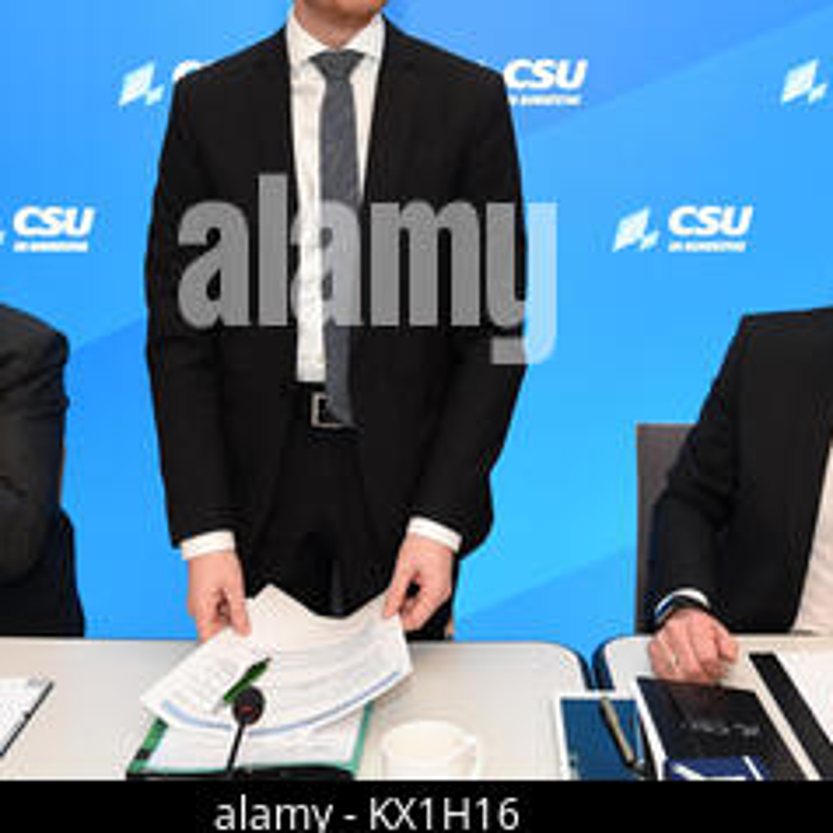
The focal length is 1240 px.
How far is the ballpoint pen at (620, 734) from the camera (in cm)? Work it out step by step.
Edges: (601, 696), (636, 773)
True size parallel to the image plane ~ 10.5 cm
Size in pixels = sqrt((636 - 601)**2 + (773 - 696)**2) = 85 px
Distance = focal length * true size / size in pixels = 1240 * 10.5 / 85 = 153.2 cm
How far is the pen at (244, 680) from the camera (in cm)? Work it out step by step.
Edges: (267, 657), (226, 702)
True size parallel to the image plane ~ 7.9 cm
Size in pixels = sqrt((267 - 226)**2 + (702 - 657)**2) = 61 px
Distance = focal length * true size / size in pixels = 1240 * 7.9 / 61 = 160.6 cm
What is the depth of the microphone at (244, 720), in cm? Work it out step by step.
Edges: (255, 684), (225, 774)
True size parallel to the image plane ~ 10.8 cm
Size in pixels = sqrt((255 - 225)**2 + (774 - 684)**2) = 95 px
Distance = focal length * true size / size in pixels = 1240 * 10.8 / 95 = 141.0 cm
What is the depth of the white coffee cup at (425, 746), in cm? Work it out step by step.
Edges: (379, 750), (482, 750)
True size parallel to the image plane ~ 11.8 cm
Size in pixels = 482 - 379 = 103 px
Distance = focal length * true size / size in pixels = 1240 * 11.8 / 103 = 142.1 cm
